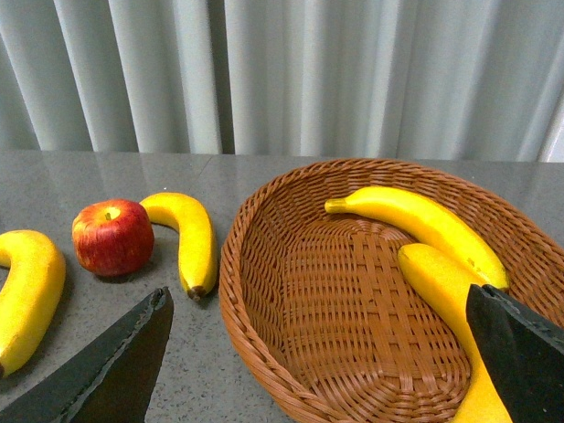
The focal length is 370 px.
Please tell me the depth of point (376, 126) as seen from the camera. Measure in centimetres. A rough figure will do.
~62 cm
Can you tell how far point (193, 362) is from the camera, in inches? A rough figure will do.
~10 in
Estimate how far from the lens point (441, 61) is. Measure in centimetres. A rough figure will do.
~58 cm
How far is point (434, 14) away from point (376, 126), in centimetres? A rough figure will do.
~18 cm
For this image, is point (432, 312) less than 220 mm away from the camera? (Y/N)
N
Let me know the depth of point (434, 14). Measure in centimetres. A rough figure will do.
~55 cm
